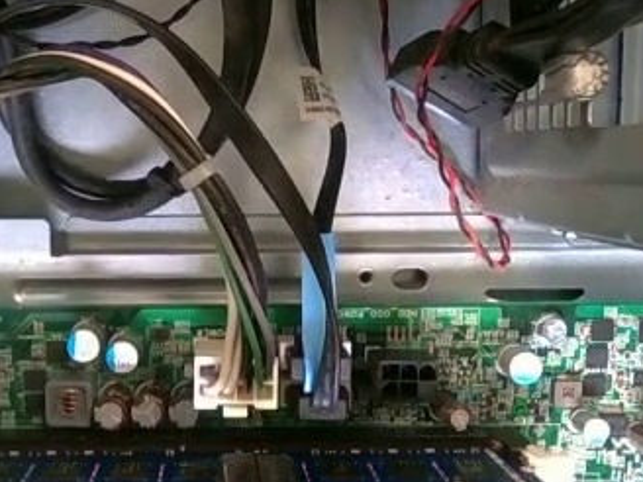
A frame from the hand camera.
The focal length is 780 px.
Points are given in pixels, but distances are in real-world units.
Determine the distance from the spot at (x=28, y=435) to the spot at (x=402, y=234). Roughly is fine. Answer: Around 11 centimeters.
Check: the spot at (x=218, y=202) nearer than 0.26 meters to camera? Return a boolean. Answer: True
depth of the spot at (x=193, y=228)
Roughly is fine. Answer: Around 20 centimeters.
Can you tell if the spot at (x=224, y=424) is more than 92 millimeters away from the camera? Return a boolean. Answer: True
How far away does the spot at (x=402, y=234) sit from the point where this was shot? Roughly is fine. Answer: Around 21 centimeters.
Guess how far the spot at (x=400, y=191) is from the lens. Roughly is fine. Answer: Around 21 centimeters.
